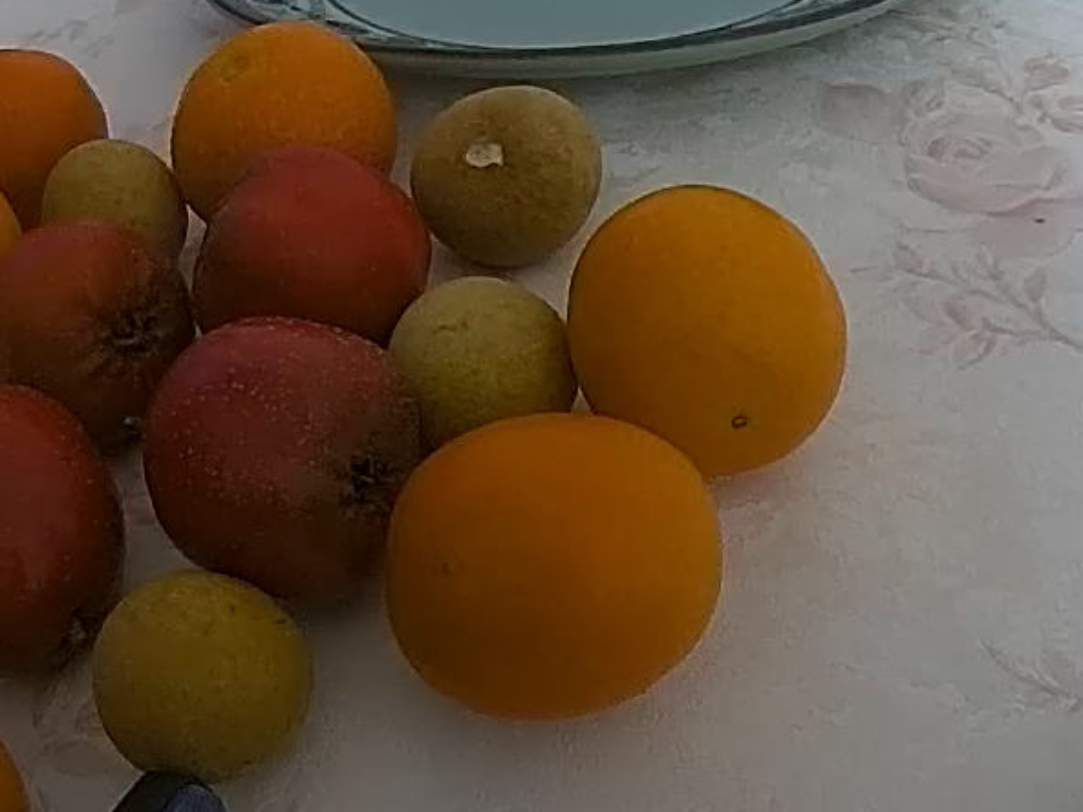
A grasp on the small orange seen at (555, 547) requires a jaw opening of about 3.3 centimetres.
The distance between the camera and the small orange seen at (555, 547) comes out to 10.5 centimetres.
